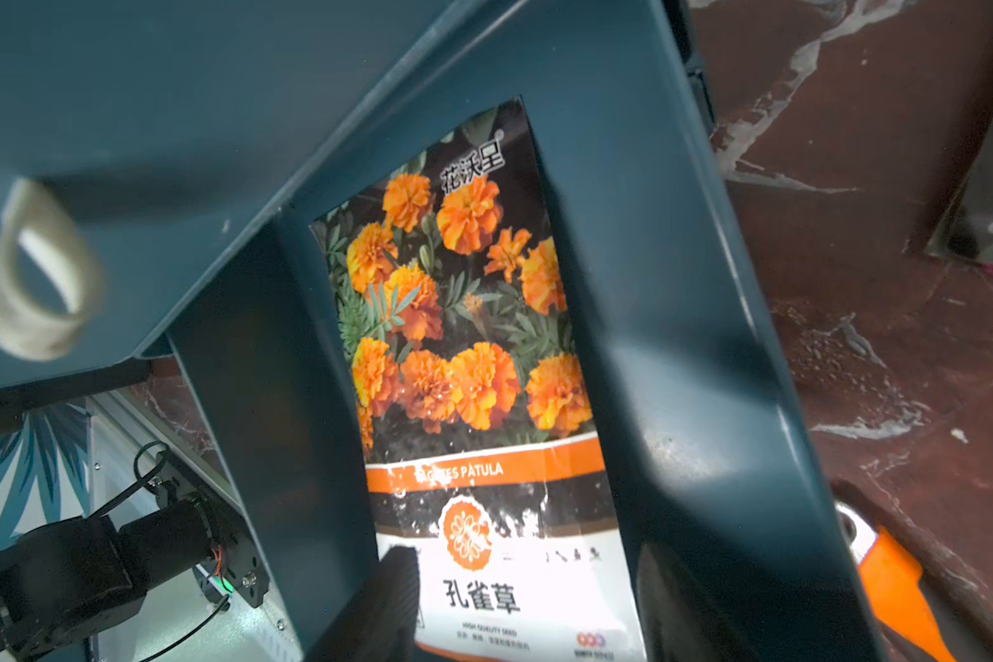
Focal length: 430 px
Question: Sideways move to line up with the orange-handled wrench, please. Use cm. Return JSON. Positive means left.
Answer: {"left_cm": -15.3}

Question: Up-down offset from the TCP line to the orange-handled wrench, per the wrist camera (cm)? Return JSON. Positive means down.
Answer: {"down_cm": 8.3}

